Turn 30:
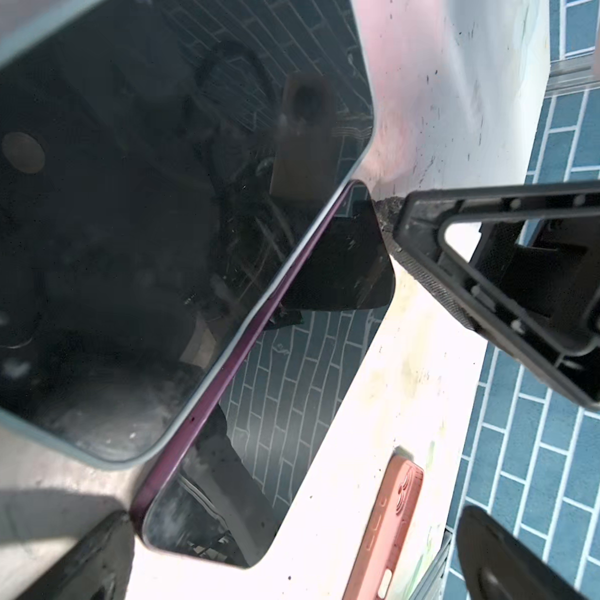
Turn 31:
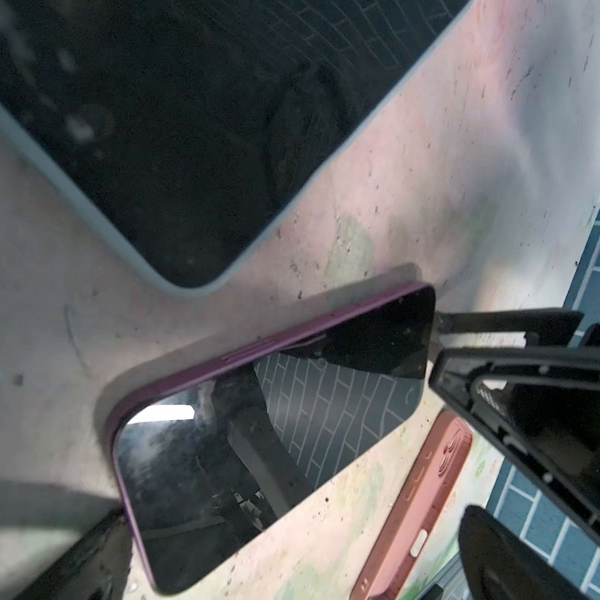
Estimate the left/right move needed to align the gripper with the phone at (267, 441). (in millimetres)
Left: 8 mm
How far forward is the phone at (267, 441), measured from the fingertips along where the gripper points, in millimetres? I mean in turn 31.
Around 27 mm
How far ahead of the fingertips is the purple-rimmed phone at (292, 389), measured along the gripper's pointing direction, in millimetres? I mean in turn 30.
Around 51 mm
